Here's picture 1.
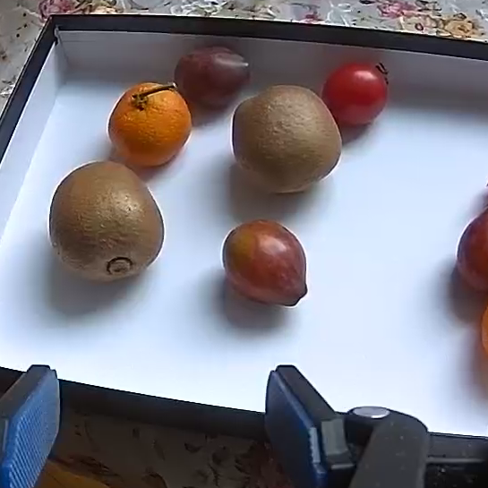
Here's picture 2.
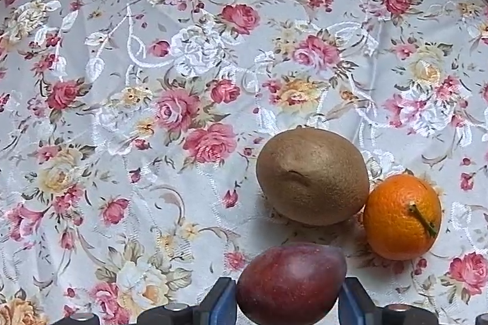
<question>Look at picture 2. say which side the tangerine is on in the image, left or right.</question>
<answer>right</answer>
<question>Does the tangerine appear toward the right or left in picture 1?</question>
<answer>left</answer>
